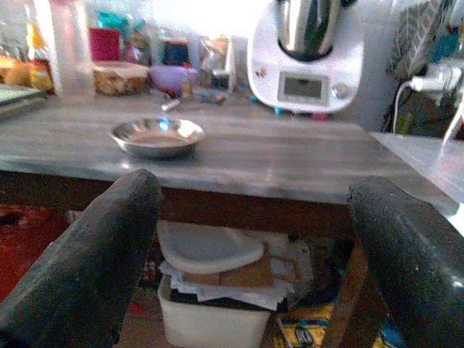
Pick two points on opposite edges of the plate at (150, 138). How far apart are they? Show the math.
Actual size ≈ 12.6 cm
Opposite edges: (112, 138), (203, 138)
Size in pixels = 203 - 112 = 91 px
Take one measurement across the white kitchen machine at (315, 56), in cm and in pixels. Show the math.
Actual size ≈ 28.4 cm
Opposite edges: (247, 56), (362, 56)
Size in pixels = 362 - 247 = 115 px
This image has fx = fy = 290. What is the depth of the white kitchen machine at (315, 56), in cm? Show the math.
Depth = focal length * actual size / size in pixels = 290 * 28.4 / 115 = 71.6 cm
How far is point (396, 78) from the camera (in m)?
0.851
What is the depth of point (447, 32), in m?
0.766
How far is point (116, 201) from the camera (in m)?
0.076
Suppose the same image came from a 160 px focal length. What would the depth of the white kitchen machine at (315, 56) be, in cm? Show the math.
Depth = focal length * actual size / size in pixels = 160 * 28.4 / 115 = 39.5 cm
